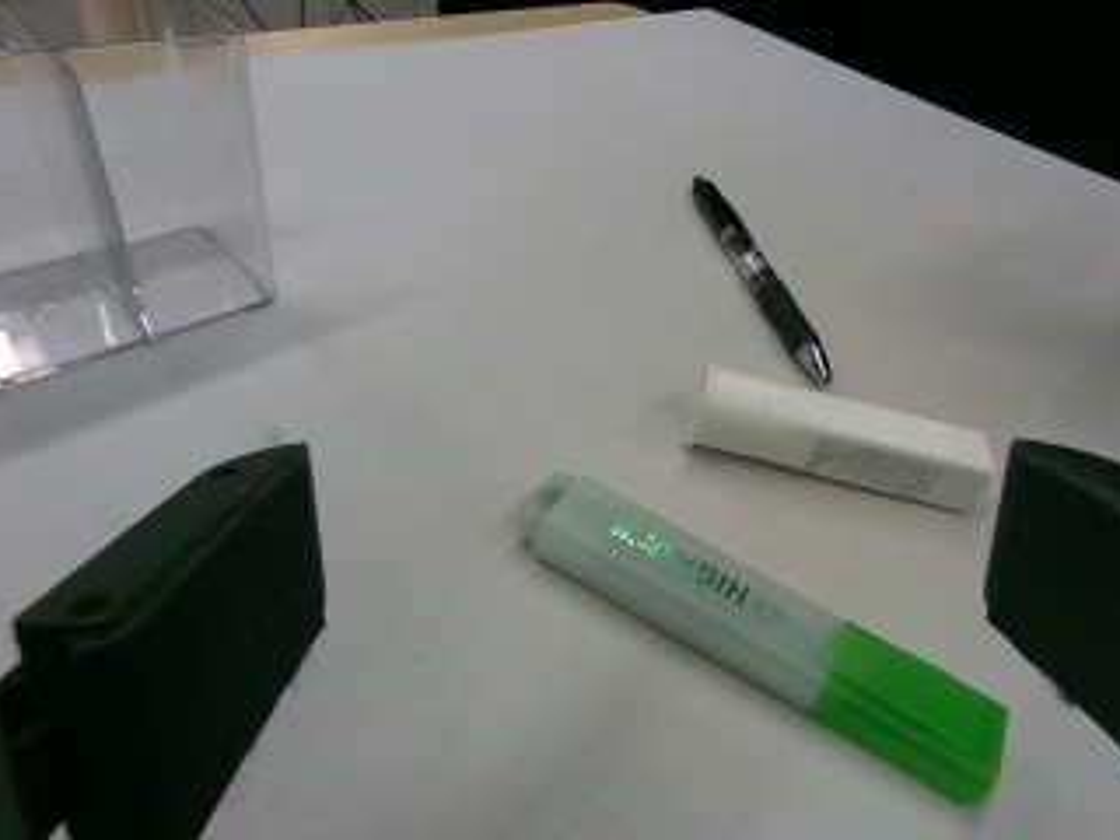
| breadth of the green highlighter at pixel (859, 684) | 0.02 metres |
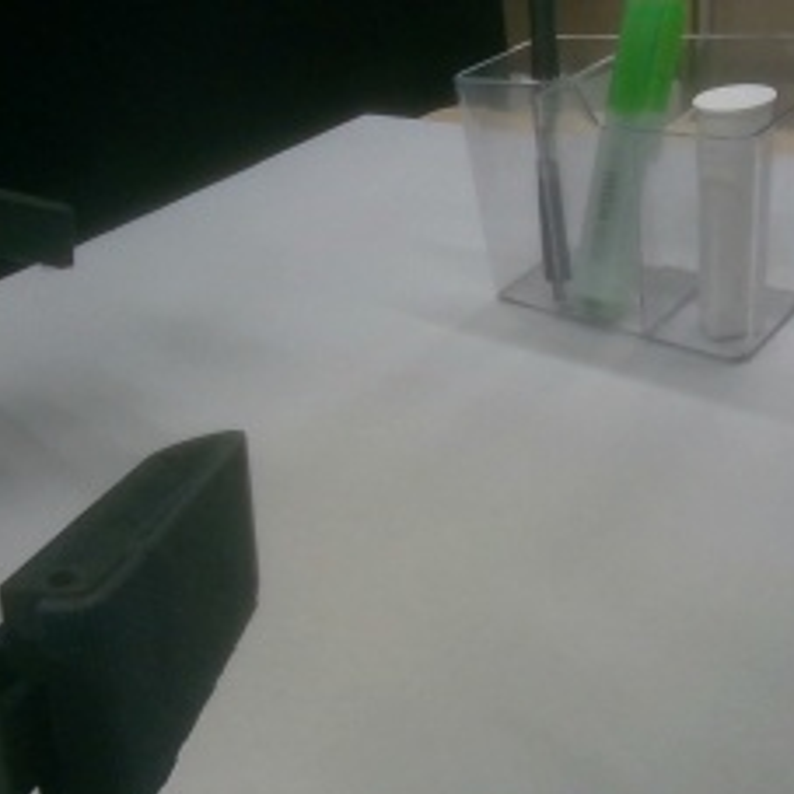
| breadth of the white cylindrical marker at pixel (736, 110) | 0.02 metres |
